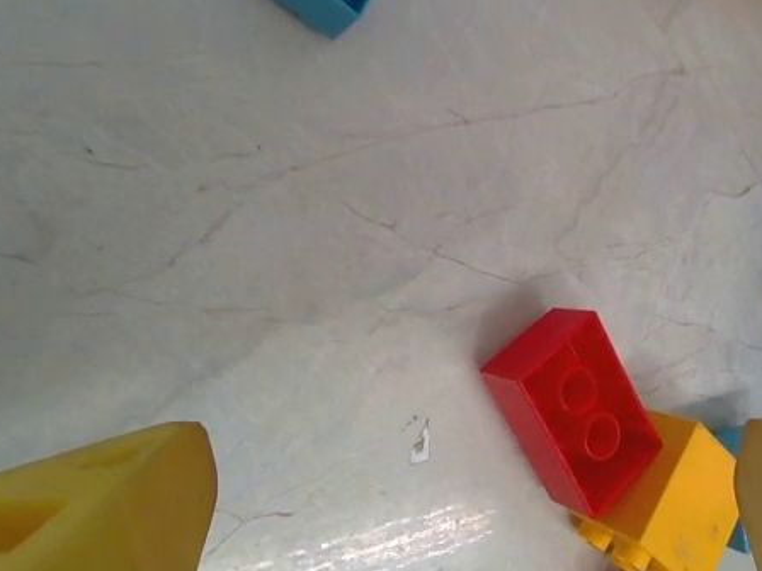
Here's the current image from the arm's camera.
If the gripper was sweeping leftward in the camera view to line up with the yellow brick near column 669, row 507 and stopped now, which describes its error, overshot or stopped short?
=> overshot
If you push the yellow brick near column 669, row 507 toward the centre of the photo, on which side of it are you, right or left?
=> right
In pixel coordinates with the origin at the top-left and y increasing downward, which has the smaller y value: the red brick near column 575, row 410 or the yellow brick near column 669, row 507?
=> the red brick
